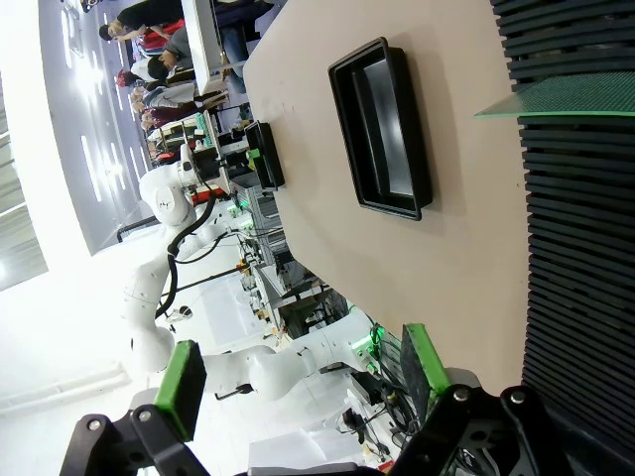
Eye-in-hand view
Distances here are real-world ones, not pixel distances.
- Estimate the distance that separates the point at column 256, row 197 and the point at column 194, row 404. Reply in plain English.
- It's about 2506 millimeters.
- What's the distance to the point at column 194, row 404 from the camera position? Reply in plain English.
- I'd estimate 117 millimeters.
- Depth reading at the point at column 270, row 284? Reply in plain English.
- Close to 2932 millimeters.
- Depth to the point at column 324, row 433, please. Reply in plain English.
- 1183 millimeters.
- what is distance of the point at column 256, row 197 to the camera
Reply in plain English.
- Around 2557 millimeters.
